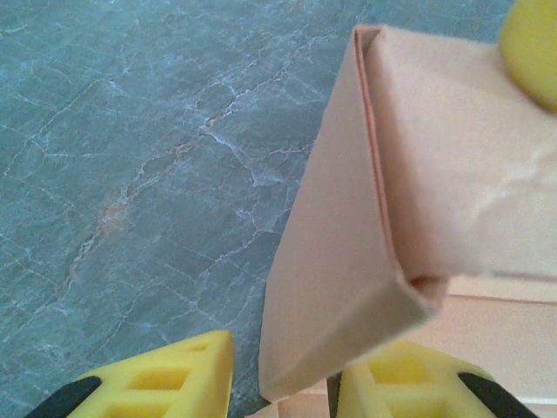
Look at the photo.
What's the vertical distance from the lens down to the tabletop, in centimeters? 12.5 centimeters
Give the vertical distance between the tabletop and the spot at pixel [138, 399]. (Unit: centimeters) 5.4 centimeters
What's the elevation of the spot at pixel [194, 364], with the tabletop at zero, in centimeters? 4.6 centimeters
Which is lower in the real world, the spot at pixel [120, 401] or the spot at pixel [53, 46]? the spot at pixel [53, 46]
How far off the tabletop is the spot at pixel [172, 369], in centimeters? 4.6 centimeters
